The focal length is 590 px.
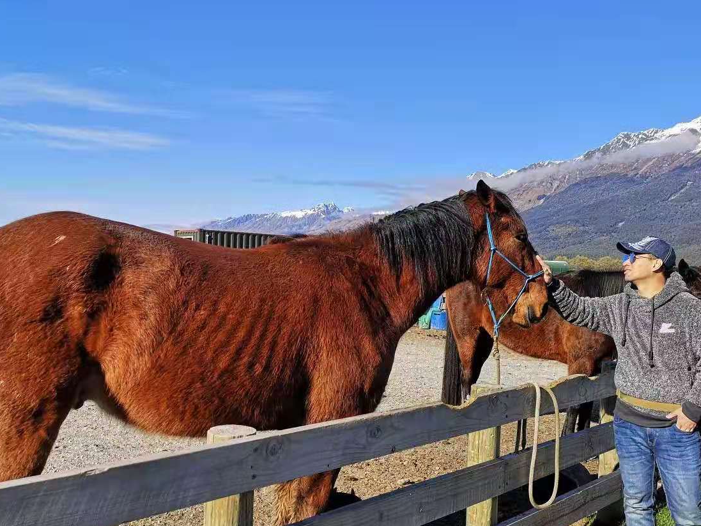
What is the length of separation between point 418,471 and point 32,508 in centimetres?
476

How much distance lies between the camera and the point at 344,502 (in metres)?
4.29

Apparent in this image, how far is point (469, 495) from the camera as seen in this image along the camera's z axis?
3.06 metres

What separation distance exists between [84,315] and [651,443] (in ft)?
10.1

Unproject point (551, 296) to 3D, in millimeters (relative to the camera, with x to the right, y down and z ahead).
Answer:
(1372, 233, 3908)

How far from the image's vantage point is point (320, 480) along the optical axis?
3.19m

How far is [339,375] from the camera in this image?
3.25 metres

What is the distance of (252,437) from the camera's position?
6.91 ft

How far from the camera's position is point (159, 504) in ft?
5.90

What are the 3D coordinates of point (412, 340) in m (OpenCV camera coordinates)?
(1.83, 2.30, 17.05)

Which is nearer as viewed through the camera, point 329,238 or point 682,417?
point 682,417

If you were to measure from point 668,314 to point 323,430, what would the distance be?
2016 mm

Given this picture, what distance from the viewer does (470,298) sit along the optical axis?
712 centimetres

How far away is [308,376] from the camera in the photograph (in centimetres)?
326

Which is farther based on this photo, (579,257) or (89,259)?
(579,257)

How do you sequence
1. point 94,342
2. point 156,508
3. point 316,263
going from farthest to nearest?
point 316,263
point 94,342
point 156,508

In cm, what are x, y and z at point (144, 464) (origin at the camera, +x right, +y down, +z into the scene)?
(-61, 60, 175)

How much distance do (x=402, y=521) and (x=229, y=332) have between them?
1268 millimetres

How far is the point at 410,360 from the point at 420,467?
7856 mm

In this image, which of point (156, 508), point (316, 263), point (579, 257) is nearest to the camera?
point (156, 508)

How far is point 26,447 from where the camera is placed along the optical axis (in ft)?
8.73

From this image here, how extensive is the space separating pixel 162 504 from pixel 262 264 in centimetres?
171
